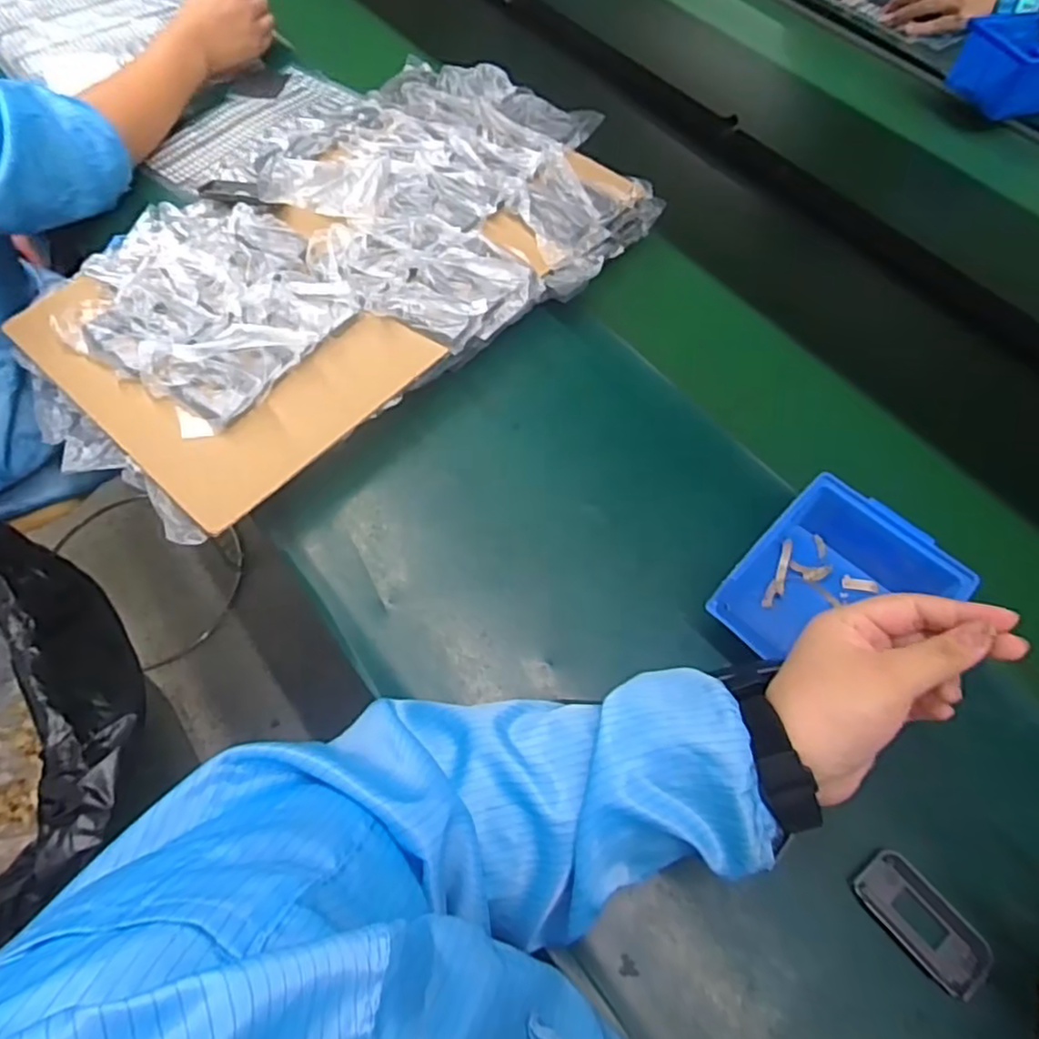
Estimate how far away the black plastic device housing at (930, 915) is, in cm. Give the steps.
Endpoints: (864, 865), (983, 983)
Physical size ~ 9.9 cm
Size in pixels = sqrt((983 - 864)**2 + (983 - 865)**2) = 168 px
Focal length ~ 680 px
Distance from the camera = focal length * physical size / size in pixels = 680 * 9.9 / 168 = 40.1 cm
